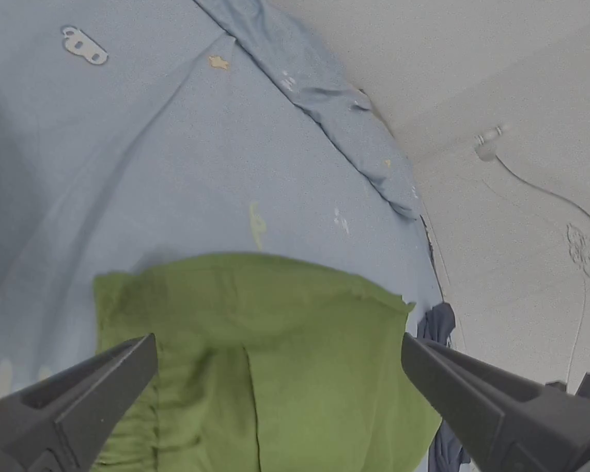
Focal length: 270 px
[request] need distance pixel <473, 184> to pixel <356, 207>
Answer in metres. Just the number.
[reply] 0.885
[request] need distance pixel <464, 43> to pixel <510, 115>
Answer in metres. Just the number.
[reply] 0.520
[request] need distance pixel <52, 80> to pixel <94, 206>
Answer in metres. Just the number.
[reply] 0.105
